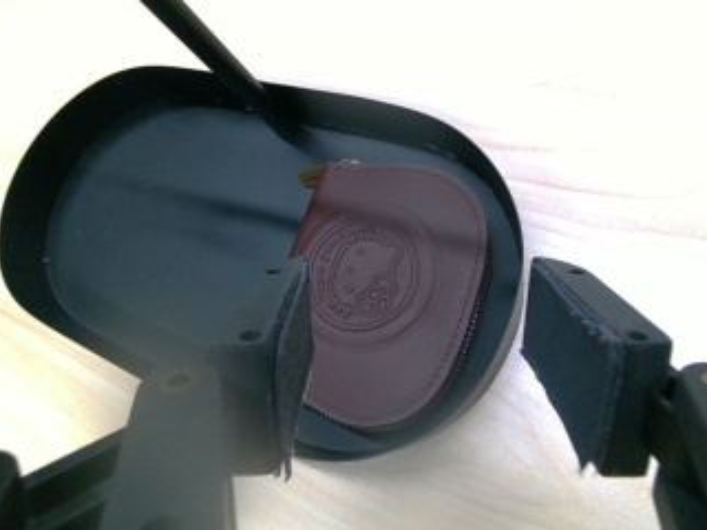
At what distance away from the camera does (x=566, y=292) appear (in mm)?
87

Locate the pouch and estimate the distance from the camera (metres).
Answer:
(396, 274), 0.188 metres

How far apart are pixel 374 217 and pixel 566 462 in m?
0.119

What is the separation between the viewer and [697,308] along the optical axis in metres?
0.172

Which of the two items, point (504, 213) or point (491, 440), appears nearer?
point (491, 440)

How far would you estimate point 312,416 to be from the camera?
0.691 feet

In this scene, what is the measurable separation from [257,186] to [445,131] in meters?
0.108

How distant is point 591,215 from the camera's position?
197 mm

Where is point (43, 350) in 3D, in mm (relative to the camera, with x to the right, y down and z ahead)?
(-177, 49, 281)

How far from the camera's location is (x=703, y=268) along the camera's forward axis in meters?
0.176

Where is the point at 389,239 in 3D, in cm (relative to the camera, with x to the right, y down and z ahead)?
(1.5, -1.0, 19.3)

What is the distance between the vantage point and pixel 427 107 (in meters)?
0.241

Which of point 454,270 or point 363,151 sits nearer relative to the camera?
point 454,270

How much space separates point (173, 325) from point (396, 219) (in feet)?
0.443

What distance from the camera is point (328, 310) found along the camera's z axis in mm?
194

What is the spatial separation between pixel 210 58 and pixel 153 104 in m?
0.123

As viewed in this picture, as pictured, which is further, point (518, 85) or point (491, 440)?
point (518, 85)

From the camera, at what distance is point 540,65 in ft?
0.742
